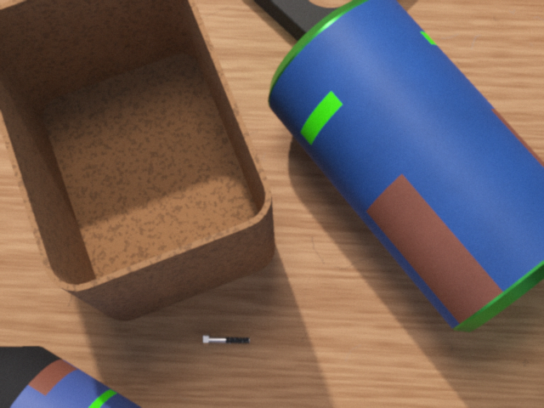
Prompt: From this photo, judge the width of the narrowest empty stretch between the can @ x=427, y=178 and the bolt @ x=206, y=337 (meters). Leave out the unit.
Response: 0.066

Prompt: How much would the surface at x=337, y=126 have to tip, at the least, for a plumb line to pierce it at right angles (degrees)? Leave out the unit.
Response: 46

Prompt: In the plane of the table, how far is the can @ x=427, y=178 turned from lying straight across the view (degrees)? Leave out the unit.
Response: 52

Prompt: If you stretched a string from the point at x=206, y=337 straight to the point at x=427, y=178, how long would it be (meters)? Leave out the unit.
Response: 0.112

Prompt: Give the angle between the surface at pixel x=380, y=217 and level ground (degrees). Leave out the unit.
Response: 69

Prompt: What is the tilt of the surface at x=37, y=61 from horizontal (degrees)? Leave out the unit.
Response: 90

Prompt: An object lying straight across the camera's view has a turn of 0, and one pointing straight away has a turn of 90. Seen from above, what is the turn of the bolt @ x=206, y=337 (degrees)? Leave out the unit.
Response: 1

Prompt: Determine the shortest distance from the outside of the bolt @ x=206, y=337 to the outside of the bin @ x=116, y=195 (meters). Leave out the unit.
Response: 0.016

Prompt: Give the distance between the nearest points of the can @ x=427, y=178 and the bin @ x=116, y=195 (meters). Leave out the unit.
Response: 0.016

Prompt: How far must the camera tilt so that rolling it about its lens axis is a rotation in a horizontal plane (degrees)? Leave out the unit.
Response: 15

